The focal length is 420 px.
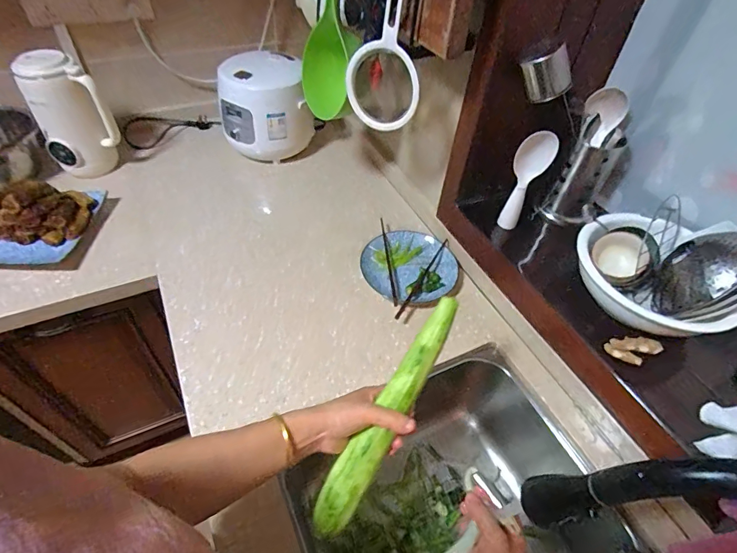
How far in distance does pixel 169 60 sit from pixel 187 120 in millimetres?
151

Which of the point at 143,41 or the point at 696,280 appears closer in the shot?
the point at 696,280

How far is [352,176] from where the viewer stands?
1050 millimetres

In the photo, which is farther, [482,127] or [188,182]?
[188,182]

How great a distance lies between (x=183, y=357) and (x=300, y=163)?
0.60 m

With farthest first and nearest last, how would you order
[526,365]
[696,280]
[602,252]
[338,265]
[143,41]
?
[143,41] → [338,265] → [526,365] → [602,252] → [696,280]

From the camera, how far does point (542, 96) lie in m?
0.64

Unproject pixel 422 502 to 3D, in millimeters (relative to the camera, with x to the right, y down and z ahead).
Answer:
(100, 414, 760)

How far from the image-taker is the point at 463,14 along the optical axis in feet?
1.87

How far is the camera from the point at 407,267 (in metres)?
0.86

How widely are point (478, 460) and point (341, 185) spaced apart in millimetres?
688

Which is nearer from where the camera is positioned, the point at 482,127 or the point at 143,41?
the point at 482,127

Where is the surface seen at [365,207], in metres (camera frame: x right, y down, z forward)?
(-0.008, -0.159, 0.963)

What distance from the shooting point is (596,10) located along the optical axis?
64.5cm

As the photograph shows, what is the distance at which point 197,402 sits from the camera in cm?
65.2

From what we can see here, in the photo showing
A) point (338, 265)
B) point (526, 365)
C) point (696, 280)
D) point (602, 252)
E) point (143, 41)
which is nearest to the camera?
point (696, 280)

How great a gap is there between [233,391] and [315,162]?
65.1 cm

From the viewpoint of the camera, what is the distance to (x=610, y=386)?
0.70 meters

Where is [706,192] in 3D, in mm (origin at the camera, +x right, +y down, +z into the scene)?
(547, -136, 672)

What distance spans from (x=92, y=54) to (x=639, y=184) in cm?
119.6

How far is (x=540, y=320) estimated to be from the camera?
791mm

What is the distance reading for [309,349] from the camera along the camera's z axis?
2.400 ft

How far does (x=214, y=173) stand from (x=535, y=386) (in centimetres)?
88.4
